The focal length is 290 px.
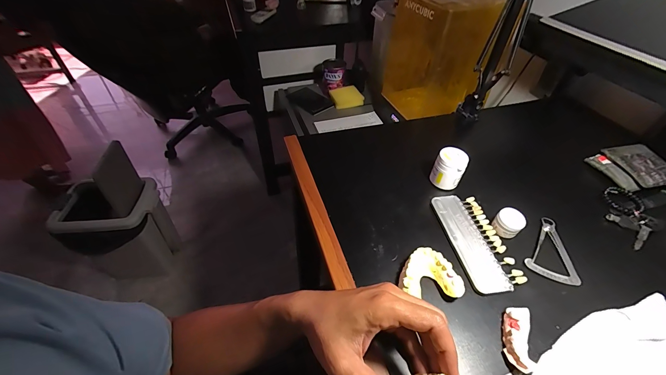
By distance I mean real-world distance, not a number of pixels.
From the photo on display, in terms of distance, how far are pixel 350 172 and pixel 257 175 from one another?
1.201 metres

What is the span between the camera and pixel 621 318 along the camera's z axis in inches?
11.71

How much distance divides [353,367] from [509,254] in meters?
0.255

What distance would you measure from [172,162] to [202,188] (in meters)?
0.321

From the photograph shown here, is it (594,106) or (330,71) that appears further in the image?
(330,71)

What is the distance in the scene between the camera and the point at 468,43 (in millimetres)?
722

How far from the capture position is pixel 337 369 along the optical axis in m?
0.230

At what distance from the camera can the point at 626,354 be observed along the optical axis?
282 mm

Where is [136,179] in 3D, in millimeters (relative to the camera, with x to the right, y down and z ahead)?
(-697, -28, 1013)

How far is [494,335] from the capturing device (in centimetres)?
30.2

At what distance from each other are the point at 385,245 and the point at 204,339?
24.5cm

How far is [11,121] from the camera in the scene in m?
1.246

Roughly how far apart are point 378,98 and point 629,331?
0.864 m

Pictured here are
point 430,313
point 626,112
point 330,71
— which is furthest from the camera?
point 330,71

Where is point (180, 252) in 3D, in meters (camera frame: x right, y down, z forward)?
(-0.680, 0.289, 1.269)

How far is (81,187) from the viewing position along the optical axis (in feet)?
3.270

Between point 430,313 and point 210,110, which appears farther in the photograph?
point 210,110

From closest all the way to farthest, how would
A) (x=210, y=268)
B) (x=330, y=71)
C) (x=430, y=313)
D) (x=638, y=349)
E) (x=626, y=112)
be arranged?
(x=430, y=313) < (x=638, y=349) < (x=626, y=112) < (x=330, y=71) < (x=210, y=268)

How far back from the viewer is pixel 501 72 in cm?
52.4

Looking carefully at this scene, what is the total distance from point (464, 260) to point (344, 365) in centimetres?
20.5

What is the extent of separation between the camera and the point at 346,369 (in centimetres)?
22.9

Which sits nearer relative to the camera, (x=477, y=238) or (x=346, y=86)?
(x=477, y=238)

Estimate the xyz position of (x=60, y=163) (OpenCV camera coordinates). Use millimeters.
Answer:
(-1308, -117, 1373)
